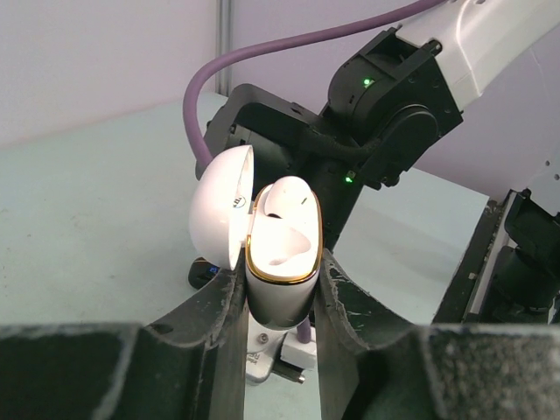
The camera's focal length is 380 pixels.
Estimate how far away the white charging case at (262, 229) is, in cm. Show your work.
Real size ≈ 4.7 cm
Endpoints: (208, 166), (313, 289)
Size in the image = √((313 - 208)² + (289 - 166)²) = 162 px
Distance from the camera = focal length · real size / size in the image = 380 · 4.7 / 162 = 11.0 cm
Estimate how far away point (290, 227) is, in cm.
11.4
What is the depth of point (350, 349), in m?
0.056
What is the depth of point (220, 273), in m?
0.113
